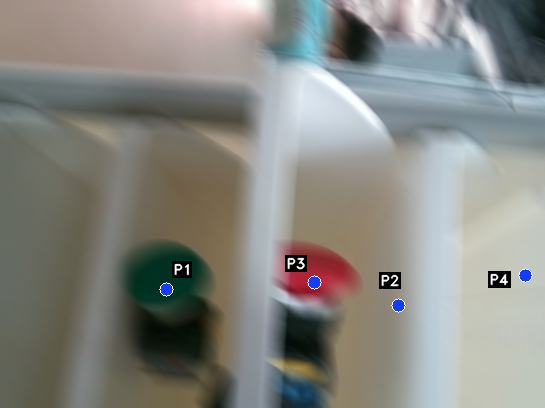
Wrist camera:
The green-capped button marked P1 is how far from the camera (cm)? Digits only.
21.5
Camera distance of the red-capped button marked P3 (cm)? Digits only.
17.8
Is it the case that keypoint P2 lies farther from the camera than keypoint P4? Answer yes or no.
no
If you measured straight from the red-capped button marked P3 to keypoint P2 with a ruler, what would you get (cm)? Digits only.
3.6
